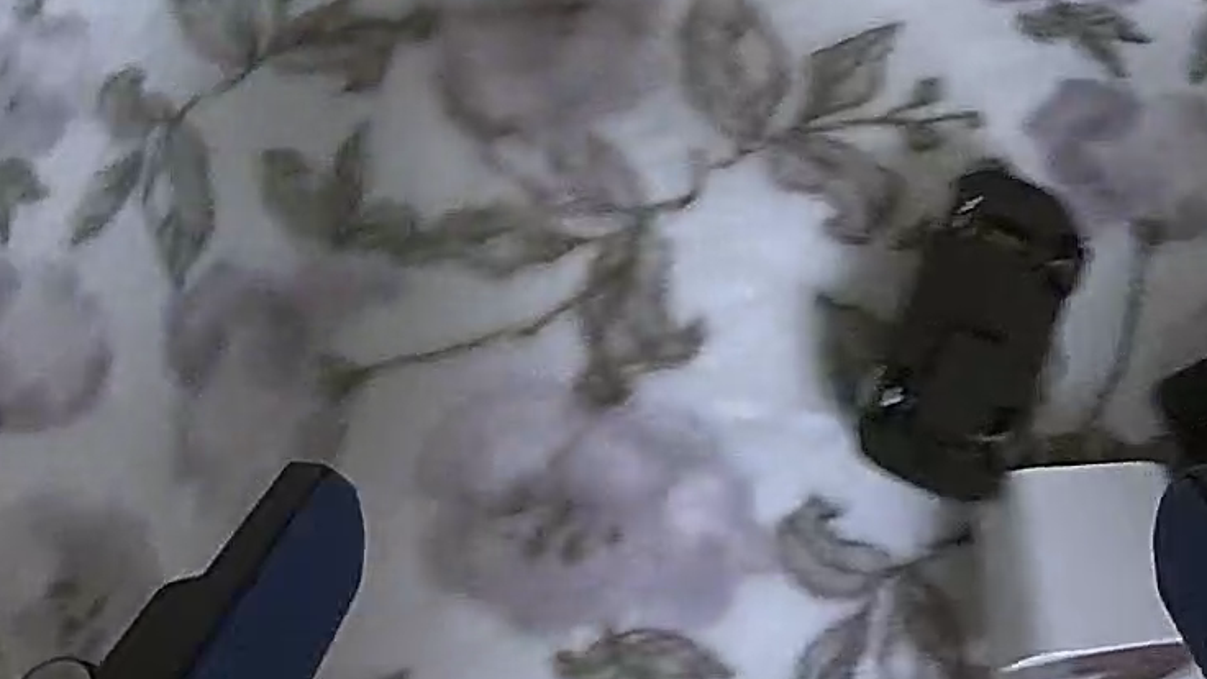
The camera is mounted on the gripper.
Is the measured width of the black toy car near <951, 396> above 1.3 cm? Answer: Yep.
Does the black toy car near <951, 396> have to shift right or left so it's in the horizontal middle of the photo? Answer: Left.
